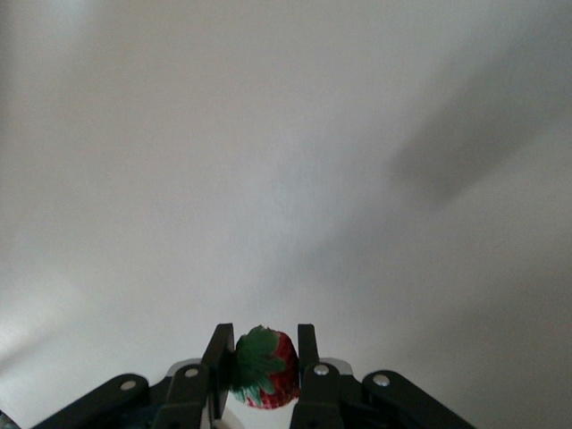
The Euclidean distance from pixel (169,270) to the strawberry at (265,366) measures 25.4 cm.
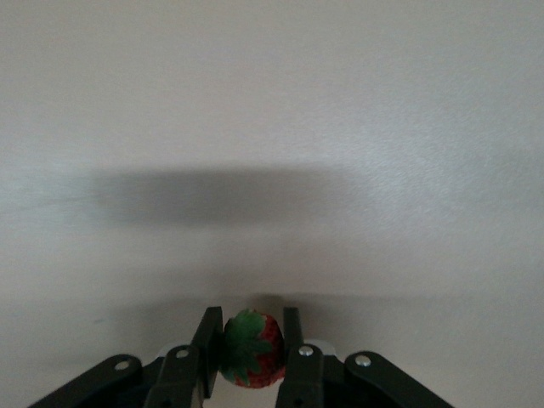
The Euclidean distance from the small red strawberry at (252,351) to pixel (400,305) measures 8.5 cm.
